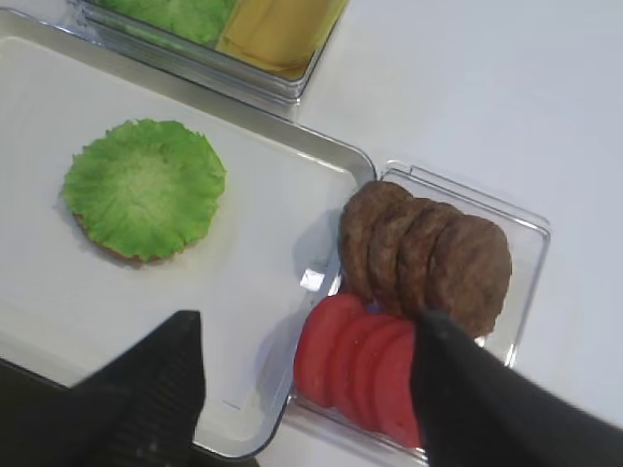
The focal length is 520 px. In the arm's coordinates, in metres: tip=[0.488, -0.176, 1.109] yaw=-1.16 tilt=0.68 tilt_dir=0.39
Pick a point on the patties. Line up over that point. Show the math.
Patties: pixel (426, 257)
Going straight down, the gripper lands at: (301, 383)
Offset right in the image ~ 0.085 m
Offset up in the image ~ 0.085 m
Image right, in the arm's axes = (cos(yaw), sin(yaw)) = (cos(-1.16), sin(-1.16)) = (0.399, -0.917)
Image up, in the arm's axes = (-sin(yaw), cos(yaw)) = (0.917, 0.399)
Move = offset right * image right + offset up * image up = 0.085 * (0.399, -0.917) + 0.085 * (0.917, 0.399) = (0.112, -0.044) m
Target = tip + move = (0.488, -0.176) + (0.112, -0.044) = (0.600, -0.220) m
Length of the move = sqrt(0.112**2 + (-0.044)**2) = 0.120 m
Already lined up (within 0.02 m)? 0.120 >= 0.02, so no
